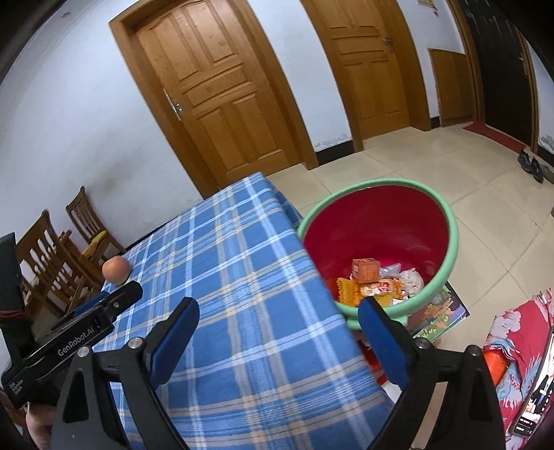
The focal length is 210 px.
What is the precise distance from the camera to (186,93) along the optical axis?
50.84 inches

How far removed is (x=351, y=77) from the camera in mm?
1361

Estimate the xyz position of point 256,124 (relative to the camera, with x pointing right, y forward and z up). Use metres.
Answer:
(-0.174, 1.571, 0.962)

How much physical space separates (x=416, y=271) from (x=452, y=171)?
1.21 m

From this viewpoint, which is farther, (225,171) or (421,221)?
(225,171)

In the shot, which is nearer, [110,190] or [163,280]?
[163,280]

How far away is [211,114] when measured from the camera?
1452 millimetres

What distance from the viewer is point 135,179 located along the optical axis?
142.0 centimetres

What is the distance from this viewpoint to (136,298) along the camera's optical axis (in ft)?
0.50

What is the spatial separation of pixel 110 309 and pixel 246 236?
0.783 feet

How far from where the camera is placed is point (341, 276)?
18.13 inches

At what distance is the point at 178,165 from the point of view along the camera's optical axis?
4.759 feet

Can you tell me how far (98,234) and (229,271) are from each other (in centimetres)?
197.5

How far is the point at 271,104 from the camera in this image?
1470mm

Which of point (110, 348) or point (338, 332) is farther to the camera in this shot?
point (110, 348)

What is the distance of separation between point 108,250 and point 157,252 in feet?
6.27

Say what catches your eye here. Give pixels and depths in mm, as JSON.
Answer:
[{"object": "trash", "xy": [376, 282], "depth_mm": 425}, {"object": "basin", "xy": [377, 222], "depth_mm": 391}]

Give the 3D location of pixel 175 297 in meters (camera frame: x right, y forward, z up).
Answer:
(-0.161, 0.300, -0.089)
